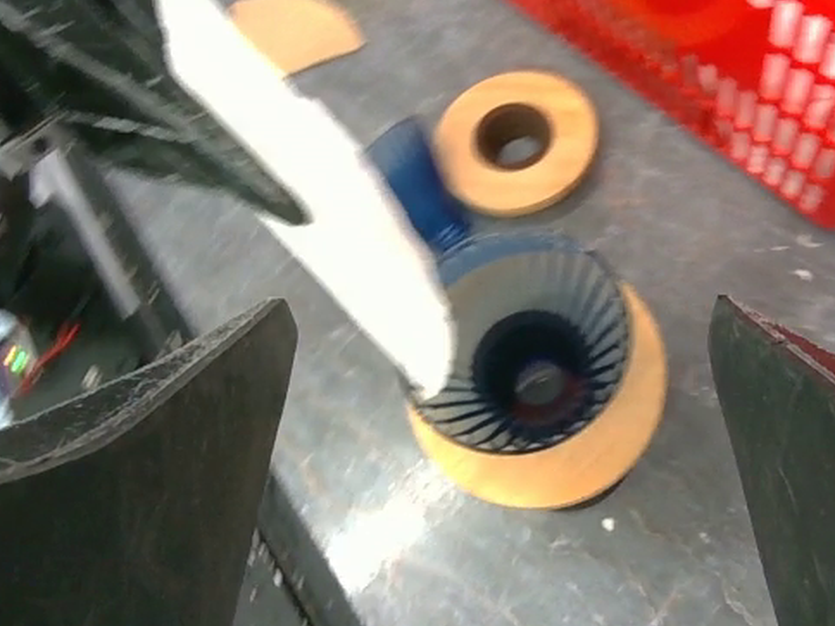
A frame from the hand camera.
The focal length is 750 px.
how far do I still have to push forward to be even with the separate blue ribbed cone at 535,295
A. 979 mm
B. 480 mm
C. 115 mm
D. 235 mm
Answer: C.
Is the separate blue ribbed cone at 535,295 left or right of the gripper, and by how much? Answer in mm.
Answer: 15 mm to the right
